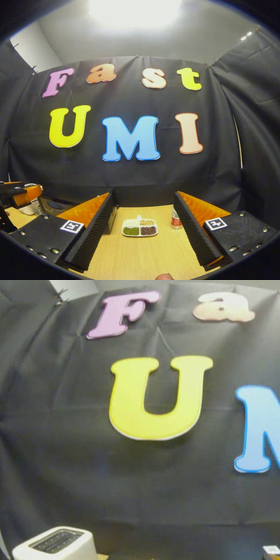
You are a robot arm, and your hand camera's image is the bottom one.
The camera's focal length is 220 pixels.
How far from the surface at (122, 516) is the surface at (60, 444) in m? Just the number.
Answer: 0.363
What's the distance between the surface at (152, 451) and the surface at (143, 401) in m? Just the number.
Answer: 0.200
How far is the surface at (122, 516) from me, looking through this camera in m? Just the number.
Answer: 0.652
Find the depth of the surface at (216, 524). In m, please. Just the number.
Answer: 0.570
